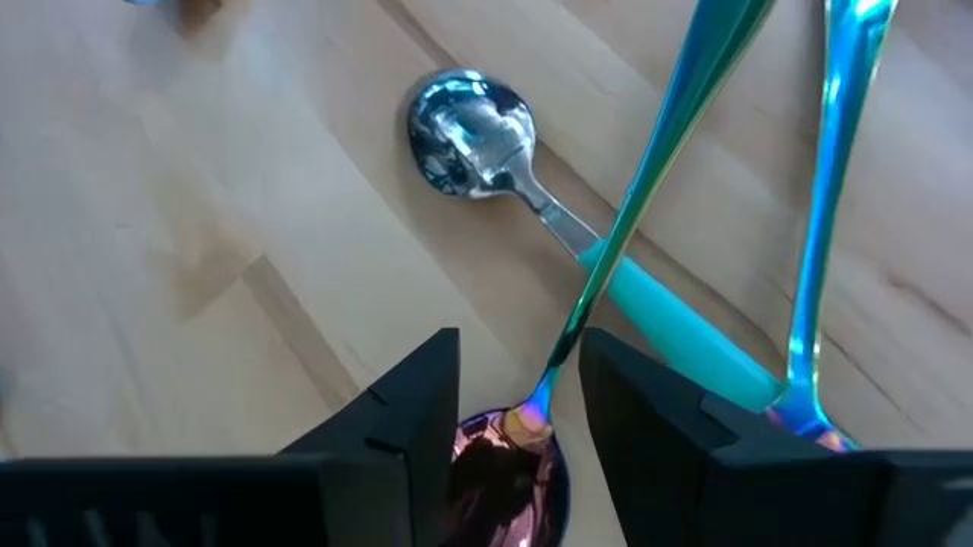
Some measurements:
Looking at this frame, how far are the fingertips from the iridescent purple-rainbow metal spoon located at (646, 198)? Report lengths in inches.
2.7 in.
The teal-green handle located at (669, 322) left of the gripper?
no
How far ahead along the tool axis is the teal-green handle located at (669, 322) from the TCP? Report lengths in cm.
2.8 cm forward.
